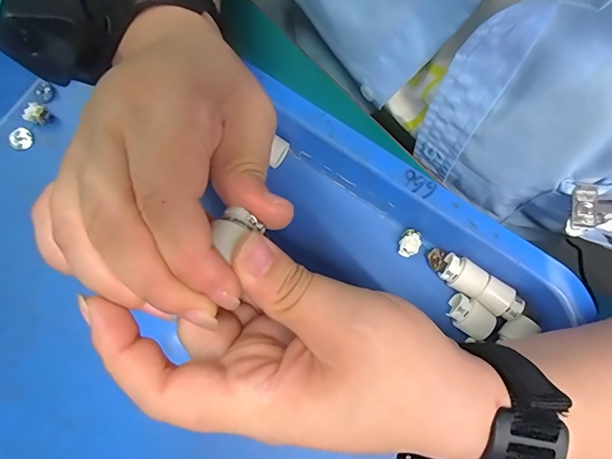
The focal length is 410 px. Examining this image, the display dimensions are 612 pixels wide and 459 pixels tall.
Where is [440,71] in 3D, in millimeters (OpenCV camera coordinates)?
(75, -87, 220)

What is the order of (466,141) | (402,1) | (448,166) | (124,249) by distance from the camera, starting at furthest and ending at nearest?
(448,166) → (466,141) → (402,1) → (124,249)

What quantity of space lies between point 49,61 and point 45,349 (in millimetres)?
186

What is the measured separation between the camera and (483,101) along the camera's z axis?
205 millimetres

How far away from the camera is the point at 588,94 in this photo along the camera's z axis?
0.17 m

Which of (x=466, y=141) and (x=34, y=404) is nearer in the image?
(x=466, y=141)

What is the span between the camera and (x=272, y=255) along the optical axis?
14.8cm

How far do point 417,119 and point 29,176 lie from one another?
0.27 metres

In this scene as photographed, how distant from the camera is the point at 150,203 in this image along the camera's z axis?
0.13m

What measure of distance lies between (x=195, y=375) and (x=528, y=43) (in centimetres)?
19.4

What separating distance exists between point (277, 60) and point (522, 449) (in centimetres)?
27.4

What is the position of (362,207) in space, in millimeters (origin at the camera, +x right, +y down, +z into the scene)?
(41, -16, 288)

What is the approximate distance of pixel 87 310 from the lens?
140 mm

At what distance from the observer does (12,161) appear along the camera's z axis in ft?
0.96

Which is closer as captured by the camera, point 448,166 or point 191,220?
point 191,220

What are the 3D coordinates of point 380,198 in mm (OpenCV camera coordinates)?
(50, -21, 271)

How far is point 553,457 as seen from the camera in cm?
14.9

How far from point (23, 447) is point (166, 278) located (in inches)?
8.59

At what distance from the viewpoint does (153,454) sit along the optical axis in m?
0.27

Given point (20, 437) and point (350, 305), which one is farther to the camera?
point (20, 437)

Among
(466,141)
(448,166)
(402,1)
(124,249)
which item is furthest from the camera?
(448,166)

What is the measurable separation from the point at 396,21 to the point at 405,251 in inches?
5.46

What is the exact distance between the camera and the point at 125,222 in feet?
0.43
